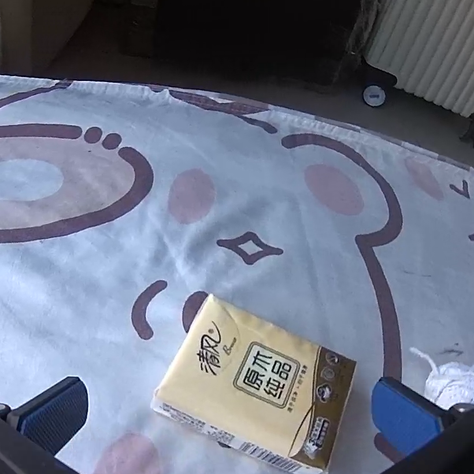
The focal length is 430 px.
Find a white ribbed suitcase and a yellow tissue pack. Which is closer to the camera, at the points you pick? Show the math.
White ribbed suitcase: at (469, 8), depth: about 60.9 cm
Yellow tissue pack: at (260, 389), depth: about 16.6 cm
Compare the depths: 16.6 < 60.9
Closer: yellow tissue pack
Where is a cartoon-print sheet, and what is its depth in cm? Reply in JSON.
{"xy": [20, 236], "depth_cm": 21.5}
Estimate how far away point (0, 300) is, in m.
0.191
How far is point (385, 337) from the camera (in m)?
0.229
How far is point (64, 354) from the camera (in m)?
0.182
